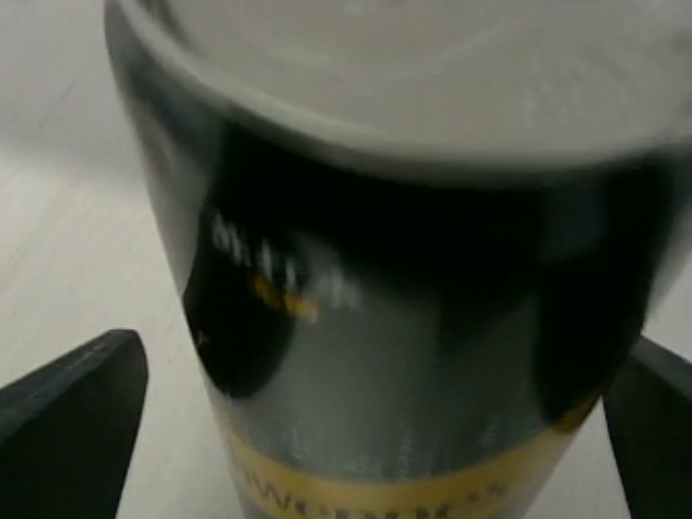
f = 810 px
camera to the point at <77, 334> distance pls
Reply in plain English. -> About 20.5 cm from the camera.
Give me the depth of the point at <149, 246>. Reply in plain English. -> Depth: 22.1 cm.
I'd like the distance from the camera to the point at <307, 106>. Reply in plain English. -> Somewhere near 5.5 cm.
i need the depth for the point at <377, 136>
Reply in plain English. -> Looks like 5.4 cm.
